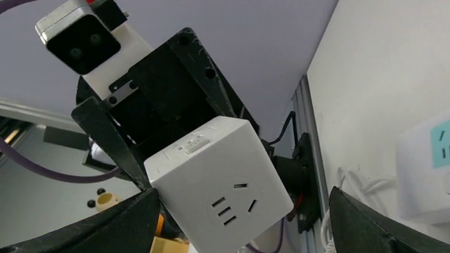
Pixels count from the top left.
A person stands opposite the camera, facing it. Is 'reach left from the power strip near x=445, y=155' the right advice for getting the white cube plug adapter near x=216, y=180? no
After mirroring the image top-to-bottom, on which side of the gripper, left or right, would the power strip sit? right
